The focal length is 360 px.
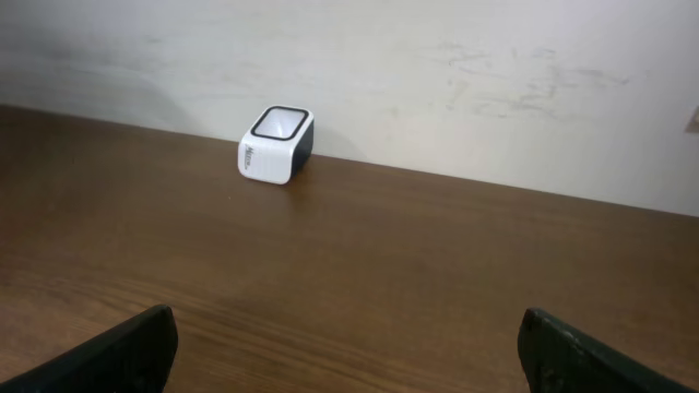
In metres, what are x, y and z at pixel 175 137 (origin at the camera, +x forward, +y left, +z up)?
(0.697, 0.338, 0.115)

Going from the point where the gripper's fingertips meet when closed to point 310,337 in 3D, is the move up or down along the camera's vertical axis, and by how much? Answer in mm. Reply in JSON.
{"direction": "down", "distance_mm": 87}

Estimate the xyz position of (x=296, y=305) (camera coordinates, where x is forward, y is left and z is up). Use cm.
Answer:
(33.3, 4.7, -10.3)

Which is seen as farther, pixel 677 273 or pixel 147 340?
pixel 677 273

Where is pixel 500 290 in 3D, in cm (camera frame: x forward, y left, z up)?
(36.9, -16.1, -10.0)

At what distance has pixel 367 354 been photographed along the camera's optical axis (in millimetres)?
291

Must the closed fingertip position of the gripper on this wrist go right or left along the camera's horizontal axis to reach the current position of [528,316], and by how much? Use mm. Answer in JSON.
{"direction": "right", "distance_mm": 48}

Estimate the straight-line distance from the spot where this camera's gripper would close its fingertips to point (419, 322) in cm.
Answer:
25.2

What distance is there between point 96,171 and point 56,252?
0.209 meters

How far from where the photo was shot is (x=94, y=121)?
0.744m

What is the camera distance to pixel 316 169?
59.9cm

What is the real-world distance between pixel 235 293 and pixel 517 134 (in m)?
0.470

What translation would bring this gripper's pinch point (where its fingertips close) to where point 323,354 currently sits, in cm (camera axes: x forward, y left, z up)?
(19.3, 1.8, -9.5)

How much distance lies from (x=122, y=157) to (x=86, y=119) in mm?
261

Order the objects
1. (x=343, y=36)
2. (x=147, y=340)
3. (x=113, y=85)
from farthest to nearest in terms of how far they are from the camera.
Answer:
1. (x=113, y=85)
2. (x=343, y=36)
3. (x=147, y=340)

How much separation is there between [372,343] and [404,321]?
4.0cm

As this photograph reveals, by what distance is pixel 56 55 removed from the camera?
2.347 ft

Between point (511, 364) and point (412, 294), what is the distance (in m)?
0.104

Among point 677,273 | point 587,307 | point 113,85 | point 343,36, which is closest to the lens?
point 587,307

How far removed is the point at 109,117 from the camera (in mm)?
754

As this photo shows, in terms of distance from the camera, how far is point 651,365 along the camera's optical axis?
29.9 centimetres

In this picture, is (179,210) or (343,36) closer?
(179,210)

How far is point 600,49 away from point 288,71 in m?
0.459

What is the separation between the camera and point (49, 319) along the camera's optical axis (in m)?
0.299

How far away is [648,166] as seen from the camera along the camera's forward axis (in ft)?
1.731

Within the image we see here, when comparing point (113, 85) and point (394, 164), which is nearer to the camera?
point (394, 164)

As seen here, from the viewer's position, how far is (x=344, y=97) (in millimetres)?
599
